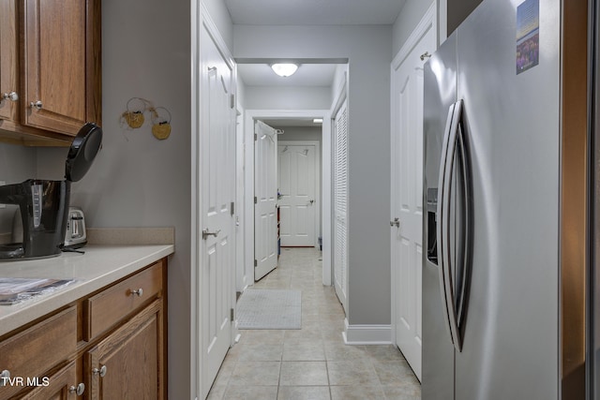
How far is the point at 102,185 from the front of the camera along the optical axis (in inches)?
69.9

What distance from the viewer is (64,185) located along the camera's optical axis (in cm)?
145

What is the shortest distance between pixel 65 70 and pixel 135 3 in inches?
19.7

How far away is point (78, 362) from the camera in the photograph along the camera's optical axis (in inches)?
42.0

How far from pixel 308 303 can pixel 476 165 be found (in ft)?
10.3

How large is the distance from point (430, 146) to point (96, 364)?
134 cm

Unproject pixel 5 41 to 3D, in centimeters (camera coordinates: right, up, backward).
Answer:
(-91, 49, -122)

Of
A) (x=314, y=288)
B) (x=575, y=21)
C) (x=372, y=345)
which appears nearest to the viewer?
(x=575, y=21)

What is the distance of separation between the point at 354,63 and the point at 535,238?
236 centimetres

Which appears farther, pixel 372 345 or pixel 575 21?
pixel 372 345

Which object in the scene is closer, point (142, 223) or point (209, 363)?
point (142, 223)

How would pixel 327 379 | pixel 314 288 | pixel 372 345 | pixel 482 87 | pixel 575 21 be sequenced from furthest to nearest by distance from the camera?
pixel 314 288, pixel 372 345, pixel 327 379, pixel 482 87, pixel 575 21

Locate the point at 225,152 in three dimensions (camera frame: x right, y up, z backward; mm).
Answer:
(-490, 314, -2602)

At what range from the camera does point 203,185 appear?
1999mm

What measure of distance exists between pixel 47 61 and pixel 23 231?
60 cm

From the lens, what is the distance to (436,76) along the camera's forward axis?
1436 millimetres

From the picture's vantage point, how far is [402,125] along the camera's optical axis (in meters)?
2.66

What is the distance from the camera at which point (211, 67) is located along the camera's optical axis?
7.19 feet

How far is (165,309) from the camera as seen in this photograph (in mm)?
1747

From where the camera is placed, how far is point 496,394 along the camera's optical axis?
1010mm

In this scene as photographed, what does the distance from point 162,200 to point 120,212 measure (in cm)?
20

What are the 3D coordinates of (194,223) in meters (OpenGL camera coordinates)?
(-0.49, -0.11, -1.84)

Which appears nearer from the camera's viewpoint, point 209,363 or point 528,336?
point 528,336
